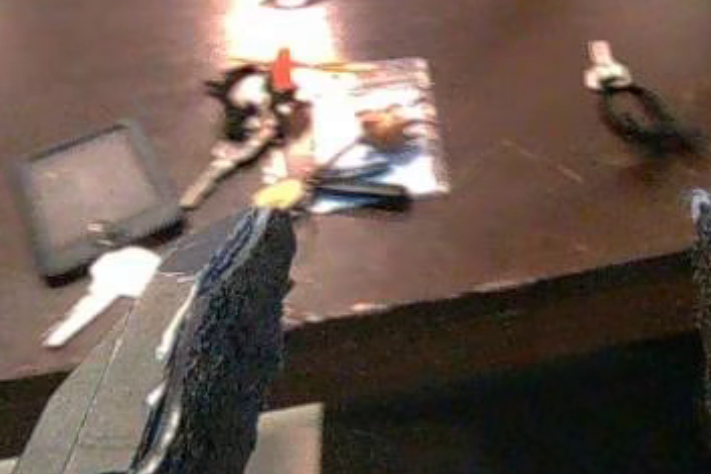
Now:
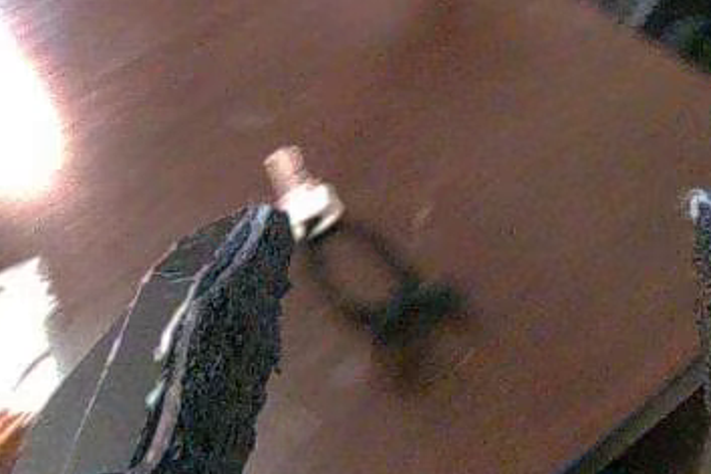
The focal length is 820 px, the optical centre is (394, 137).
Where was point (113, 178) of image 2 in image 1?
[480, 30]
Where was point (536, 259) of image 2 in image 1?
out of view
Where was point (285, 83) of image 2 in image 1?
[611, 6]
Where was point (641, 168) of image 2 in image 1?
out of view
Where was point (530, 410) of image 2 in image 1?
out of view
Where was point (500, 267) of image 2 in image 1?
out of view
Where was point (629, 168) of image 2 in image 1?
out of view
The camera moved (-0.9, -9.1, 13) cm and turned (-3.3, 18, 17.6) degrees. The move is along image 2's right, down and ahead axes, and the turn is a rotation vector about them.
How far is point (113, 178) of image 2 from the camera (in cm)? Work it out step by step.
Match in image 1: (480, 30)
Lens distortion: small
Corrected for the turn = (480, 30) rotated by (3.3, -18, -17.6) degrees = (178, -3)
Parallax in y = -3 - 178 = -181 px
Pixels from centre = -3 - 137 = -140 px
Depth = (focal length · move down - pixels from centre · move ahead) / parallax = (820 · (-9.1) - (-140) · 13) / (-181) = (-7462 - (-1820)) / (-181) = -5642 / (-181) = 31.2 cm
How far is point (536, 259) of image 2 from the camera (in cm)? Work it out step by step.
Match in image 1: out of view, so can't triangulate
Depth by eye ≈ 26.3 cm
